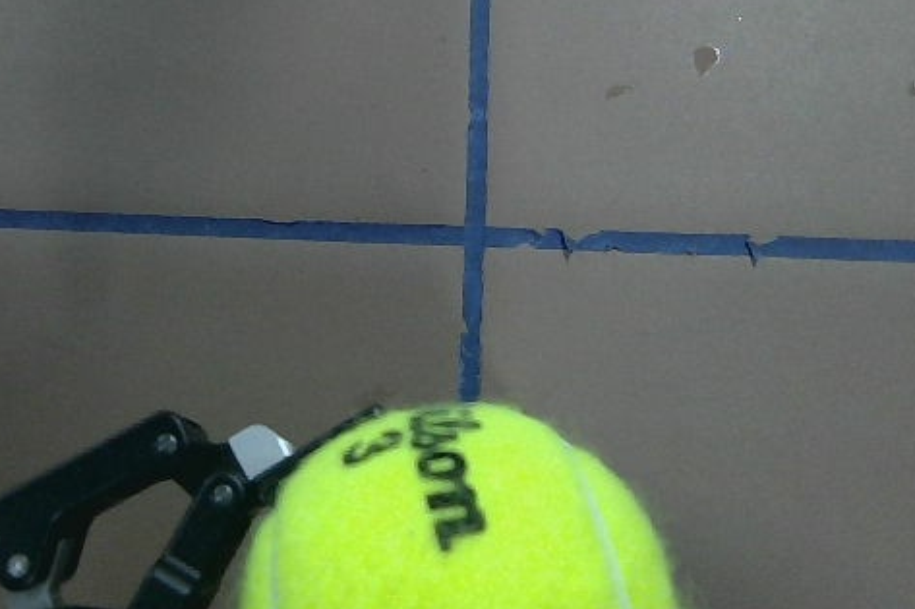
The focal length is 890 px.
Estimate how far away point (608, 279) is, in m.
0.420
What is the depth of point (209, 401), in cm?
43.7
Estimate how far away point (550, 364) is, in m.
0.416
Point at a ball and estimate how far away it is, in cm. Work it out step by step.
Pixel: (445, 538)
Edge pixels: (254, 537), (658, 537)
Size in the image = 658 − 254 = 404 px
Real size ≈ 6.4 cm
Distance from the camera = focal length × real size ÷ size in the image = 890 × 6.4 ÷ 404 = 14.1 cm
